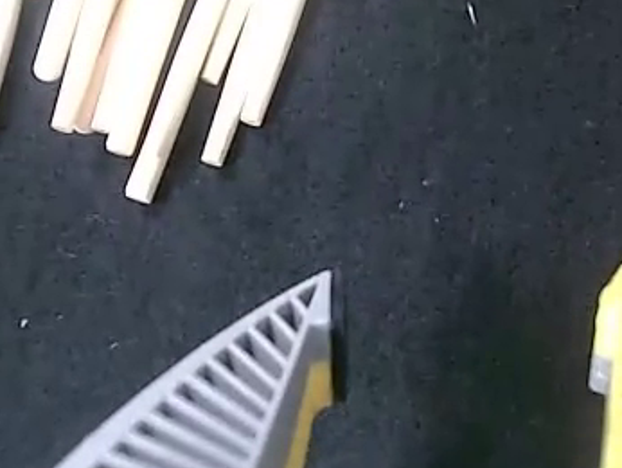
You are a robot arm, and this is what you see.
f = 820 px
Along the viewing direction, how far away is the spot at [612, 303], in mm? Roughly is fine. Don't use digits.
one hundred twenty-three millimetres
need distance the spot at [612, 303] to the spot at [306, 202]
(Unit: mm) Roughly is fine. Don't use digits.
sixty-seven millimetres
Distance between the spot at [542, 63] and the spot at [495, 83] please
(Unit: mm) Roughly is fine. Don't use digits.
ten millimetres
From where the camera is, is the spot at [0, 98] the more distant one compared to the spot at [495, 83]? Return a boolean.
true
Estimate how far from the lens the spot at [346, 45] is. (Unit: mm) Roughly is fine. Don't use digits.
one hundred seventy-two millimetres
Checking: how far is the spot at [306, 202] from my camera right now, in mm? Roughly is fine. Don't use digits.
one hundred sixty-seven millimetres
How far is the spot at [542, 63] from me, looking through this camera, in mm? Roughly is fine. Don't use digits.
one hundred sixty-one millimetres
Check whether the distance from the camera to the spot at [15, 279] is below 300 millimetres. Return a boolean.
true
